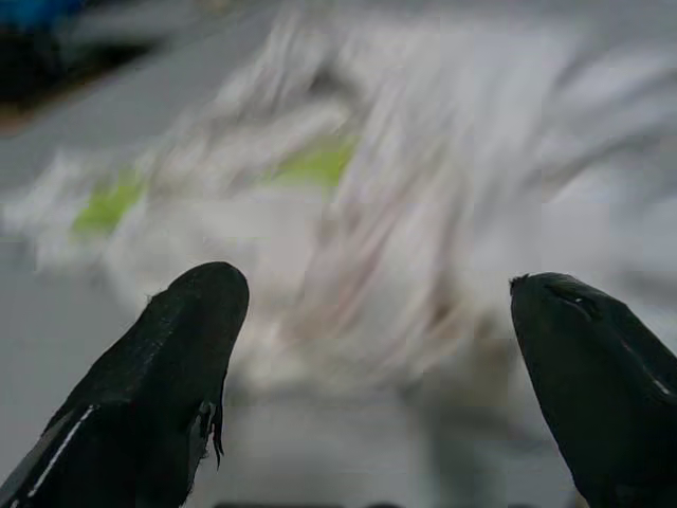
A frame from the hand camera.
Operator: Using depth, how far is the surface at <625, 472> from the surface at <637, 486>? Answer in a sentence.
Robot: It comes to 2 millimetres.
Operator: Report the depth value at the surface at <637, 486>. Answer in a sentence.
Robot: The surface at <637, 486> sits about 63 millimetres away.
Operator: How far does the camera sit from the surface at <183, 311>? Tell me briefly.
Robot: 73 millimetres, roughly.
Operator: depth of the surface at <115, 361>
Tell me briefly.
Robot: About 63 millimetres.
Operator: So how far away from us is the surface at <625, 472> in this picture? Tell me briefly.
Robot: Looks like 65 millimetres.
